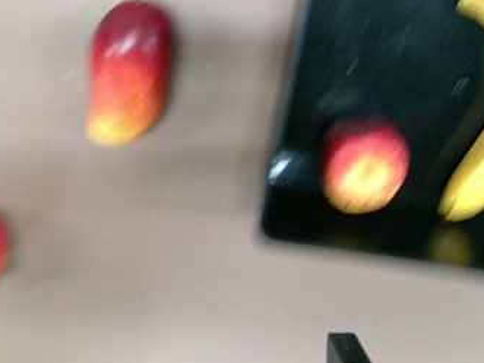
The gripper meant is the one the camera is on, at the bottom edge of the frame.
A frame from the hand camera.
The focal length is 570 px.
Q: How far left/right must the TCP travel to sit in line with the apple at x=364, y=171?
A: Right 0.141 metres
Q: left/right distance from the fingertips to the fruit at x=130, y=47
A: Left 0.041 metres
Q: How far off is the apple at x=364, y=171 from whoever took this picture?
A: 0.448 metres
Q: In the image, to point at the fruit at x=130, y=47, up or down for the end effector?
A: Up
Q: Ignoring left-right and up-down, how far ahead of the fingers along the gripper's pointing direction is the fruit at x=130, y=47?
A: 0.272 metres
